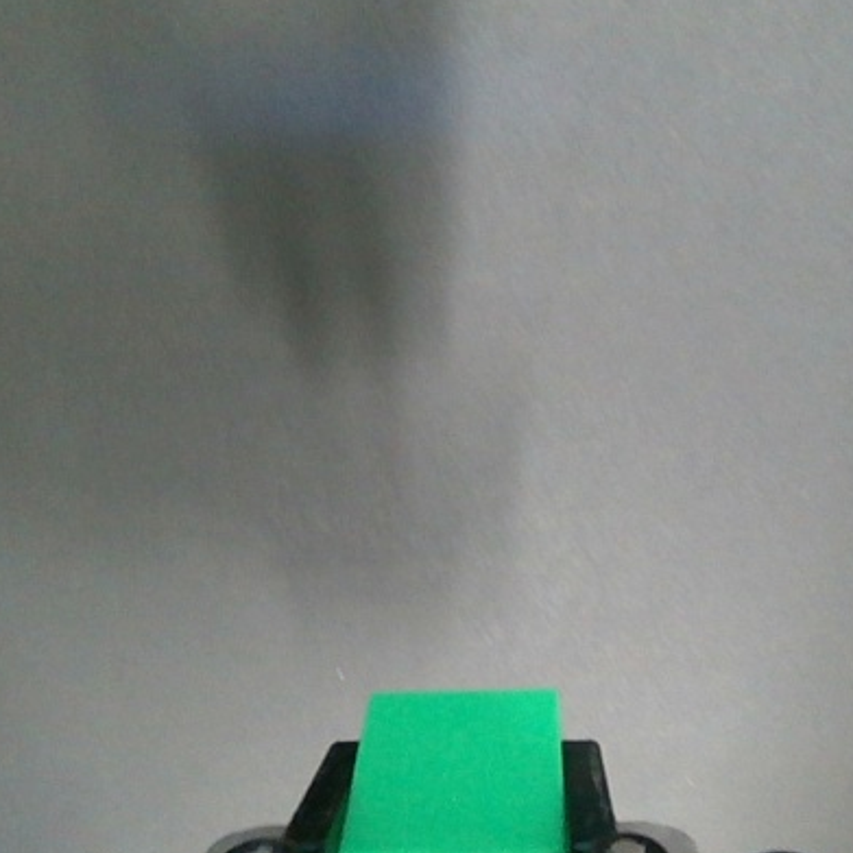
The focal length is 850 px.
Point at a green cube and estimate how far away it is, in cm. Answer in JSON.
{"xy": [459, 832], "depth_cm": 12.5}
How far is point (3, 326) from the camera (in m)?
0.19
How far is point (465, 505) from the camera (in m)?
0.23
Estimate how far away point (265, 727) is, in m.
0.27
